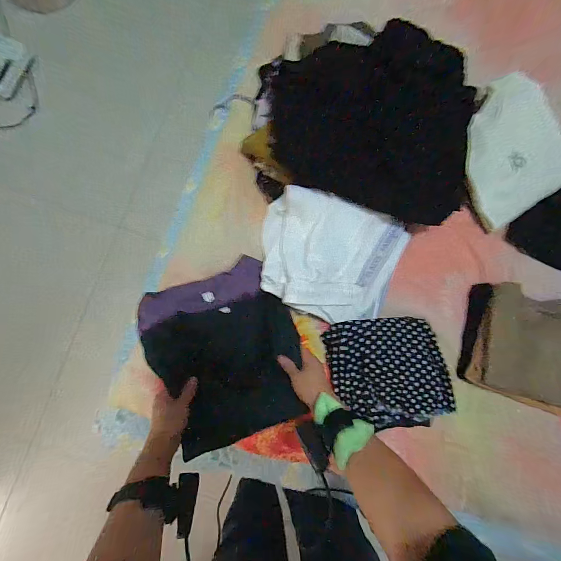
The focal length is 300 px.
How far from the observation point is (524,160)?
592 millimetres

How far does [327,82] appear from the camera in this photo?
0.503m

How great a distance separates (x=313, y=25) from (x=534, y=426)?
39.40 inches

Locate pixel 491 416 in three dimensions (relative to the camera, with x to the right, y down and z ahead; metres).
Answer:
(0.467, 0.301, 0.654)

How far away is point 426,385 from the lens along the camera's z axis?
586 millimetres

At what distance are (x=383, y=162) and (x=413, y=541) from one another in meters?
0.555

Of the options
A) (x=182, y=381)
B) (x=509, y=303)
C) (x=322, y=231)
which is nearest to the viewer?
(x=182, y=381)

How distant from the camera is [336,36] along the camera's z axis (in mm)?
494

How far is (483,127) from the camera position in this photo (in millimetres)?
622

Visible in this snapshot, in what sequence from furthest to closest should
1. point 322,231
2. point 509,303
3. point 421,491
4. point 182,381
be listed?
point 509,303, point 322,231, point 182,381, point 421,491

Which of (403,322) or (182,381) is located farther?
(403,322)

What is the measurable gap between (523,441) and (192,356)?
2.480ft

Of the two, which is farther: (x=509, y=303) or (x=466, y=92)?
(x=509, y=303)

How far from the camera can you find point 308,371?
1.736 feet

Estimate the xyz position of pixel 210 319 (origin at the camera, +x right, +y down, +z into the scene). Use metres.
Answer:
(-0.130, 0.073, 0.549)

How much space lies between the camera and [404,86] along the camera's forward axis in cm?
51.2

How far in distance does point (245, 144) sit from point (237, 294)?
29.2 centimetres

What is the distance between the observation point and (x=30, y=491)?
3.389ft

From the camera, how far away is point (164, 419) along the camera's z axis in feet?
1.565

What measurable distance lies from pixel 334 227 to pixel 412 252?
0.215m

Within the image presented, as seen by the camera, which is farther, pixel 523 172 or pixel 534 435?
pixel 534 435

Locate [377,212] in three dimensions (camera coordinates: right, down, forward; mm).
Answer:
(186, -132, 571)

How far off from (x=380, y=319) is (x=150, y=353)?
43.5 centimetres
